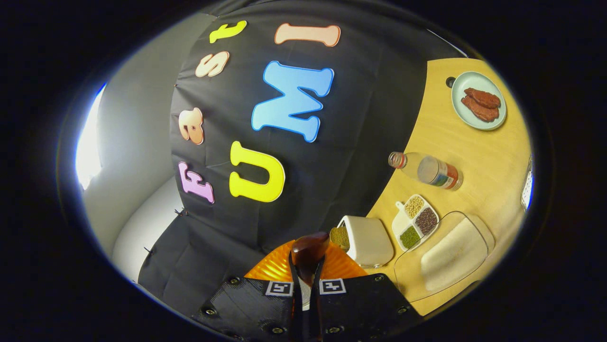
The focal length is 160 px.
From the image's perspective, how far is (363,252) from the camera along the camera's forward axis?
37.9 centimetres

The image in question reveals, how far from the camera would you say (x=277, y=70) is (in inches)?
19.32

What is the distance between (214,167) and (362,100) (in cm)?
84.1

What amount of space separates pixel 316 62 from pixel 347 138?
388 millimetres

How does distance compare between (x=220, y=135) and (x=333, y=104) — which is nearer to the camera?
(x=333, y=104)

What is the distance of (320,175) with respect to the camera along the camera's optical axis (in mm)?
694

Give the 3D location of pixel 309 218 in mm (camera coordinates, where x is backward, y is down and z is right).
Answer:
(-810, 282, 26)

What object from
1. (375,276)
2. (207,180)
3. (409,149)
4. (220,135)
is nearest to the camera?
(375,276)

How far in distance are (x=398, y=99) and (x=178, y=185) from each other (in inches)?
55.76

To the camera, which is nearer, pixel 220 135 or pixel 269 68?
pixel 269 68

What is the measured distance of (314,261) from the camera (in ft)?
0.293

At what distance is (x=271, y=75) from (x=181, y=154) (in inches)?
31.97

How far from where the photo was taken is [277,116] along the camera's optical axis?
1.951 feet

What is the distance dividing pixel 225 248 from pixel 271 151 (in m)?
0.865

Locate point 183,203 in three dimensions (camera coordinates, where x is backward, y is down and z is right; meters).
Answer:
(-0.848, 0.248, -0.897)

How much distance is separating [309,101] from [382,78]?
1.056 ft

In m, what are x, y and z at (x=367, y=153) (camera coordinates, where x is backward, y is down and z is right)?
(-0.602, -0.097, 0.263)

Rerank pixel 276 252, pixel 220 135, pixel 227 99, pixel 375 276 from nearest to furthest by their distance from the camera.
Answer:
1. pixel 375 276
2. pixel 276 252
3. pixel 227 99
4. pixel 220 135

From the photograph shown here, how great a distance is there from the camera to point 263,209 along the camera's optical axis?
814 mm

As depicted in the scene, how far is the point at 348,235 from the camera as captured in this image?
0.460 metres

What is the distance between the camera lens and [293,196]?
77.1cm

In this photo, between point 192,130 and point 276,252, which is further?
point 192,130

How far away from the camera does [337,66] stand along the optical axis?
44.3cm
